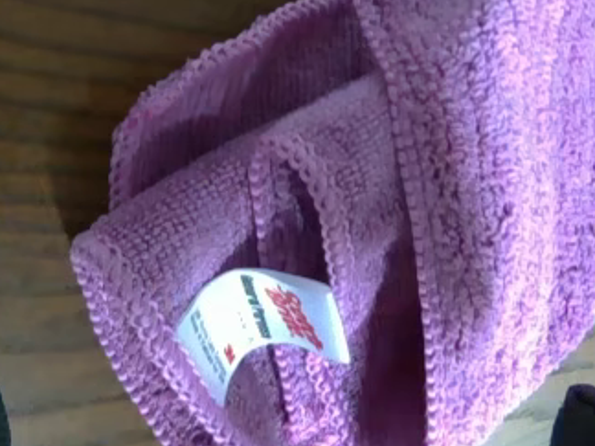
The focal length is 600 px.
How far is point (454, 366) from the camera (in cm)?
10.9
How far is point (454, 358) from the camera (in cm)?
10.9
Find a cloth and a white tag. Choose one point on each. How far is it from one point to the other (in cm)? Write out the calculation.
Cloth: at (403, 149), depth ≈ 10.3 cm
White tag: at (259, 305), depth ≈ 10.3 cm
Offset in the image plane ≈ 3.6 cm
Depth offset = 10.3 − 10.3 = 0.0 cm
Total distance = √(offset in the image plane² + depth offset²) = √(3.6² + 0.0²) = 3.6 cm
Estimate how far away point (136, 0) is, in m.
0.11
